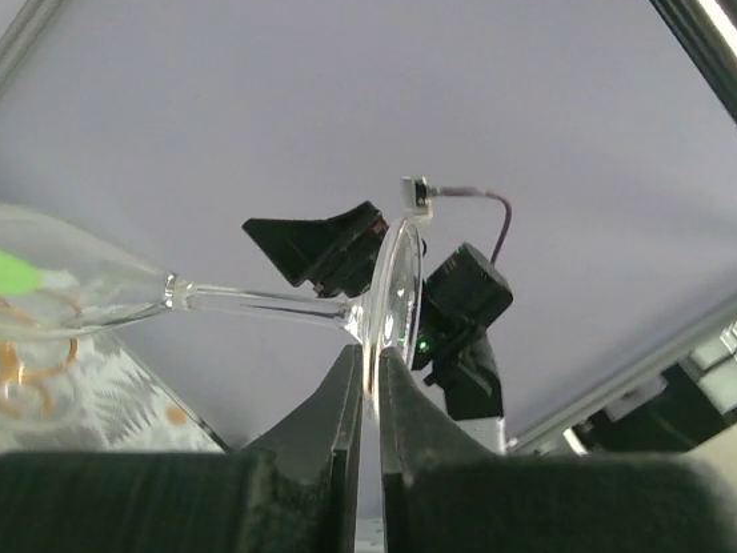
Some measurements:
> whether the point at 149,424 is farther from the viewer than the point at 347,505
yep
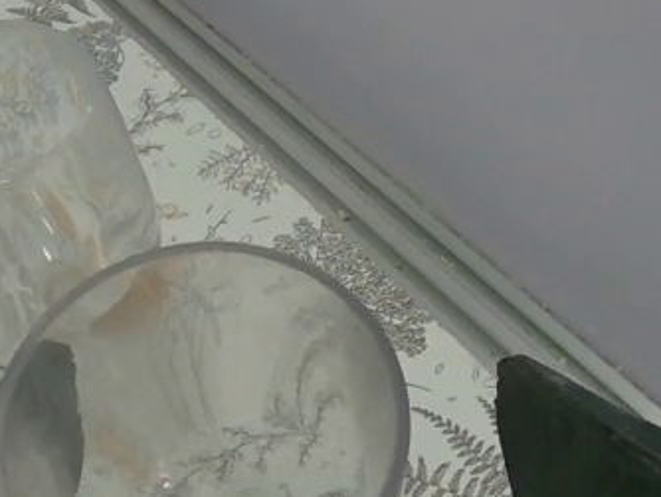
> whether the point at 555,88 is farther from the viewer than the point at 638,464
yep
